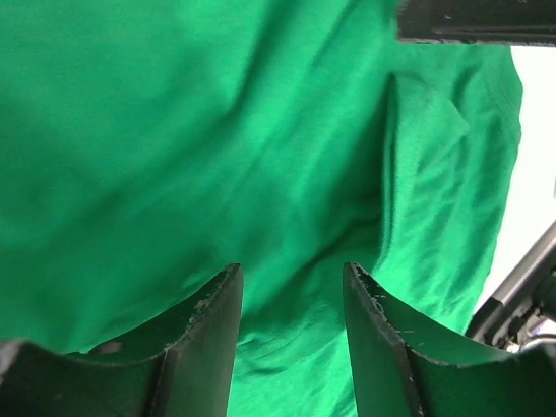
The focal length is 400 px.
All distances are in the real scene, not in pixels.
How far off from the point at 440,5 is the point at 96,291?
0.144m

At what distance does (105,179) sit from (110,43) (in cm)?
3.8

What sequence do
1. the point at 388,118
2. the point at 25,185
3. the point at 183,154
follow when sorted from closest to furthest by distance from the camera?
the point at 25,185 → the point at 183,154 → the point at 388,118

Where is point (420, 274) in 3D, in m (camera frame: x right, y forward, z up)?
(0.089, 0.243, -0.041)

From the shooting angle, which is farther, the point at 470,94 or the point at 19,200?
the point at 470,94

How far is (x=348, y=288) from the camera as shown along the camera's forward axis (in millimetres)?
137

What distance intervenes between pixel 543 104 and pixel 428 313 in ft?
0.540

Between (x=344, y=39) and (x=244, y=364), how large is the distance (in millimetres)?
144

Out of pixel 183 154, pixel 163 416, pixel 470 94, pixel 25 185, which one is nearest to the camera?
pixel 163 416

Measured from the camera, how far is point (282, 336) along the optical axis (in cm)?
17.9

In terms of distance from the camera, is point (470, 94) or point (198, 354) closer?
point (198, 354)

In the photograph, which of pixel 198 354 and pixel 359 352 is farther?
pixel 359 352

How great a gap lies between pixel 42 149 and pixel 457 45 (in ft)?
0.599

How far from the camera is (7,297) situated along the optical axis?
0.385 ft

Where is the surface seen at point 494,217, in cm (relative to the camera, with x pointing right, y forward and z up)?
(14.5, 25.7, -0.6)

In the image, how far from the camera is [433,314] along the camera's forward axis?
0.268m

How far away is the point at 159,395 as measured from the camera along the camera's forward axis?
61 mm

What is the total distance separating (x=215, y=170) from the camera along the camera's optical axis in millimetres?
138

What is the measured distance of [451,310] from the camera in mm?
278

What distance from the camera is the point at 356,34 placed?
150 millimetres

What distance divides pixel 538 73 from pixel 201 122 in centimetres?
23.3

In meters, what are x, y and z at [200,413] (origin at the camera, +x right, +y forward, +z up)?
(-0.017, 0.086, -0.045)

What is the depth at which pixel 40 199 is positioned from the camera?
0.367ft
